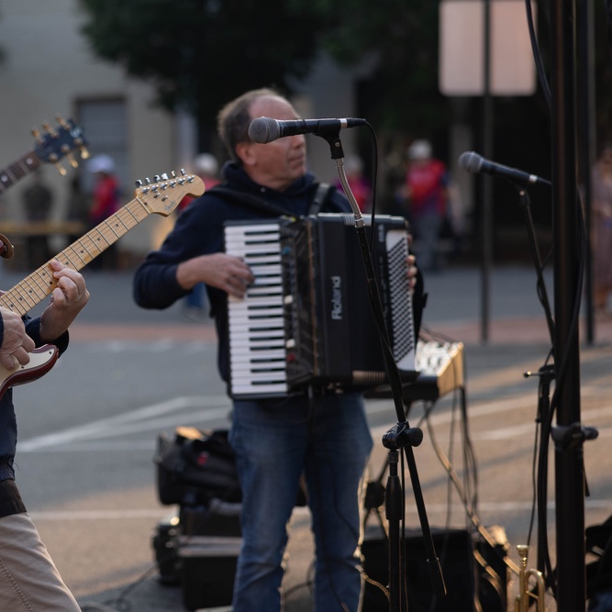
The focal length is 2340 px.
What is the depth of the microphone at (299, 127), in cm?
596.7
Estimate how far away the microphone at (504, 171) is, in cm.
710.3
